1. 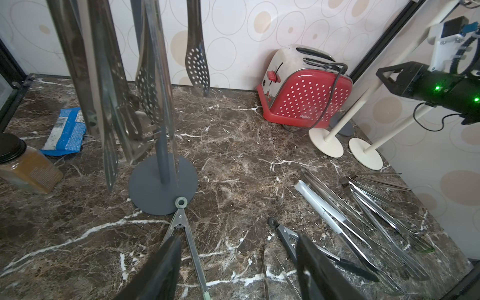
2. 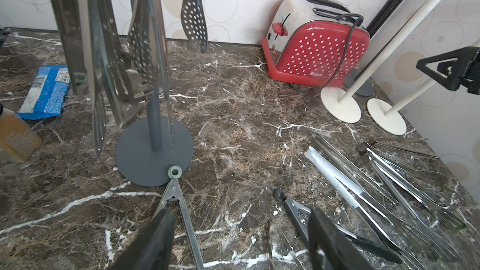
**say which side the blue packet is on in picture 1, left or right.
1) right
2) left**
2) left

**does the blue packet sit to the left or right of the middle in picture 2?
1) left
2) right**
1) left

